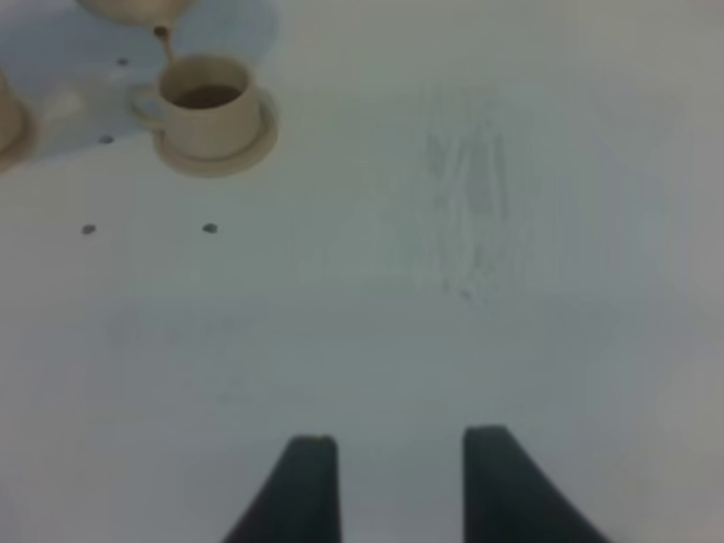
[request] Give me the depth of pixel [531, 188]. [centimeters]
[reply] 48.4 centimeters.
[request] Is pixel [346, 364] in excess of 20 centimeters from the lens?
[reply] Yes.
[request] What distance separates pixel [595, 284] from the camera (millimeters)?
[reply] 440 millimeters.
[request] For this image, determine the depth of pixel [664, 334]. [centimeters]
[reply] 41.9 centimeters.
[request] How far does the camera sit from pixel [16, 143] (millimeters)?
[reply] 511 millimeters.
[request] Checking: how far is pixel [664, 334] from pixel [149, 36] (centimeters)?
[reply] 38.5 centimeters.
